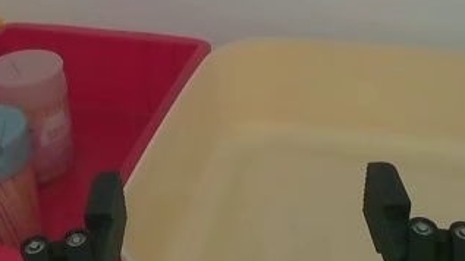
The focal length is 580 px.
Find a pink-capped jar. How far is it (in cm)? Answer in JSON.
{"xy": [27, 79], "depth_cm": 36.6}
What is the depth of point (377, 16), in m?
0.521
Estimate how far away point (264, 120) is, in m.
0.453
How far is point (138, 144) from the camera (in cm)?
31.7
